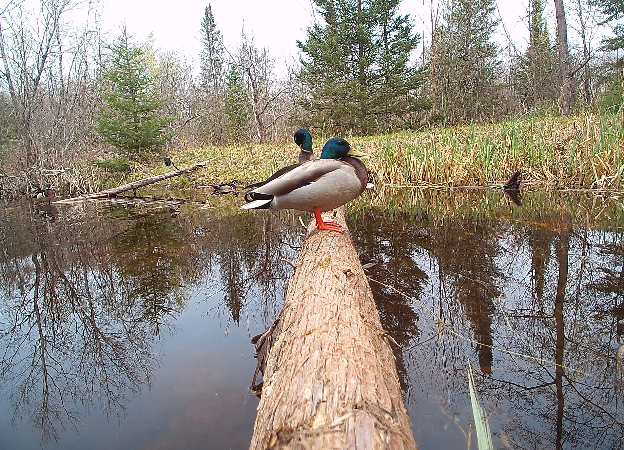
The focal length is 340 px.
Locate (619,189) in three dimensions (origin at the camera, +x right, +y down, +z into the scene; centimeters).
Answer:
(432, -50, 484)

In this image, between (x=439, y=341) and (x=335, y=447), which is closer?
(x=335, y=447)

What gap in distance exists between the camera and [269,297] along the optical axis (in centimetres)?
260

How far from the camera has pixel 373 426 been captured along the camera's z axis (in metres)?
0.80

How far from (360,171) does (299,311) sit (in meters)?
1.75

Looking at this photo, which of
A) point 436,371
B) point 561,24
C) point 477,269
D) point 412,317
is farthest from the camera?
point 561,24

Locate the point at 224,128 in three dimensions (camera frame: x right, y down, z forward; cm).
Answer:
(-528, -582, 2070)

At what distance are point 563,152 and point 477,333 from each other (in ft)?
18.1

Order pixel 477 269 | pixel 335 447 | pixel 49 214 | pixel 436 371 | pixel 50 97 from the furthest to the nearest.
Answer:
pixel 50 97, pixel 49 214, pixel 477 269, pixel 436 371, pixel 335 447

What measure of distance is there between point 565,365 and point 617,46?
2408 centimetres

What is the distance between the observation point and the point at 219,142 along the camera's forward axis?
729 inches

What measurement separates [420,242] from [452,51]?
15.3 meters

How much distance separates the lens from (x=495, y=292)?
2.22 meters

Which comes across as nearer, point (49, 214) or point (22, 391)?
point (22, 391)

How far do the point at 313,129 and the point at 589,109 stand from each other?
11.9 m

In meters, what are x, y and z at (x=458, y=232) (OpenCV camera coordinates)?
(1.54, 0.08, 3.62)

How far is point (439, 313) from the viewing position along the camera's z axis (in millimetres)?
2057

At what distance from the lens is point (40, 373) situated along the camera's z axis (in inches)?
72.1

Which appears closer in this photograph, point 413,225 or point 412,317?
point 412,317

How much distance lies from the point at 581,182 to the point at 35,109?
1692 cm

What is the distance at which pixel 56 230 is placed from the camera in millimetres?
5594

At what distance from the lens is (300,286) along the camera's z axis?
177 cm

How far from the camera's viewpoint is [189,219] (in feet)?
18.7
